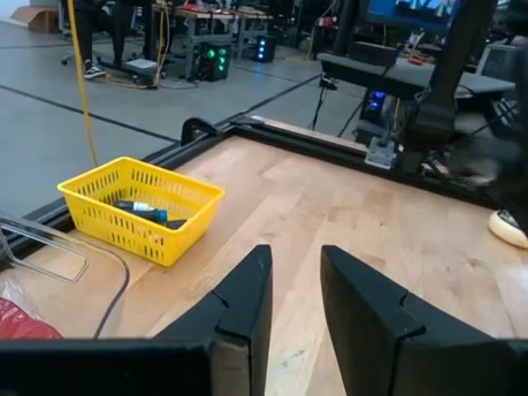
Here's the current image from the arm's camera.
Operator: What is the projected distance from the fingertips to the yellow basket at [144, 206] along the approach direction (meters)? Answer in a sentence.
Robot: The approach-axis offset between the TCP and the yellow basket at [144, 206] is 0.329 m.
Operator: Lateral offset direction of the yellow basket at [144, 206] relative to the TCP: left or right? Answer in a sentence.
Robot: To grasp the yellow basket at [144, 206], the jaws have to slide left.
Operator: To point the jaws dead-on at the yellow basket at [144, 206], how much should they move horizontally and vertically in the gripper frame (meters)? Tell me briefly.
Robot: Move 0.155 m left and 0.117 m down.
